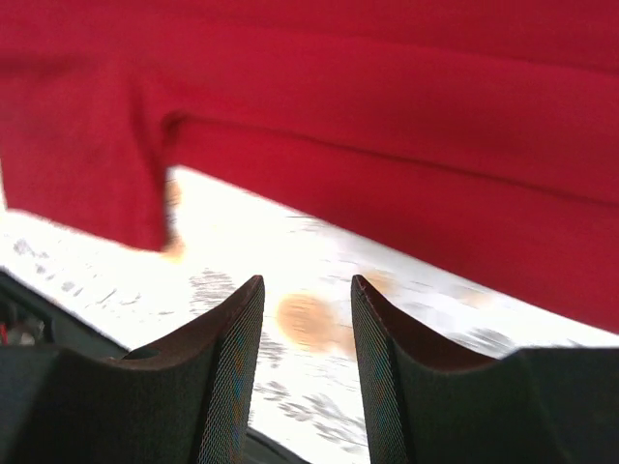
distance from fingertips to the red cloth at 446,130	3.4 inches.
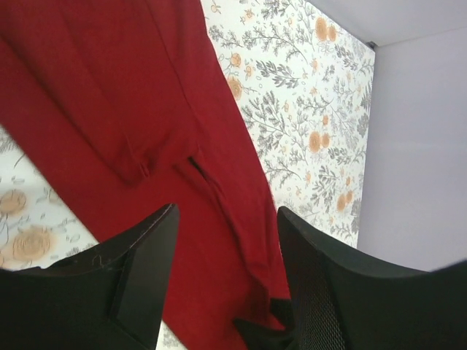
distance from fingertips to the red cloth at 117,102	7.1 inches.
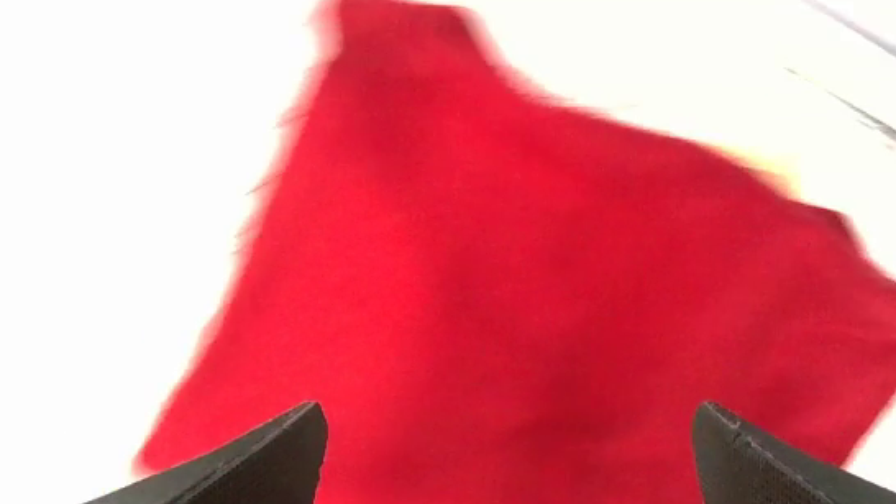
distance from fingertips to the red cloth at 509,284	3.8 inches.
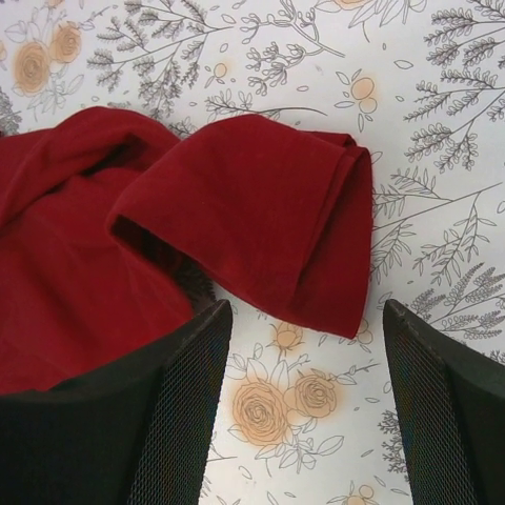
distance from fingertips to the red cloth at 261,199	2.6 inches.
